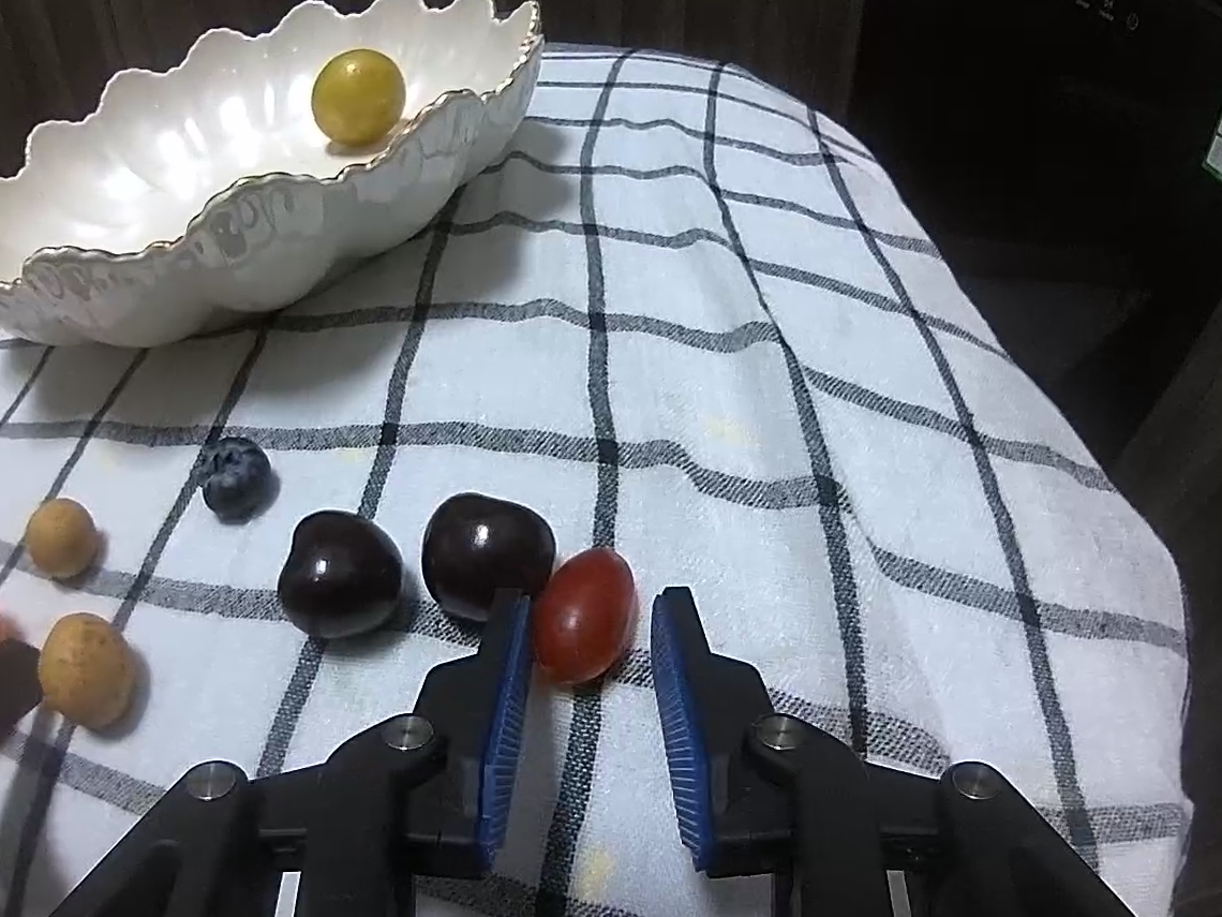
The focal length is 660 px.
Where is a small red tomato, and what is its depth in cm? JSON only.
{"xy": [583, 611], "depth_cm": 12.1}
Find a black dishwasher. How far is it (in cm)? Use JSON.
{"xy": [1084, 103], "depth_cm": 33.6}
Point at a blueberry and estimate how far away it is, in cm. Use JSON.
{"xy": [233, 467], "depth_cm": 15.5}
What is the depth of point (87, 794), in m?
0.10
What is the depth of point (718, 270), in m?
0.21
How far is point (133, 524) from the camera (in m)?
0.16
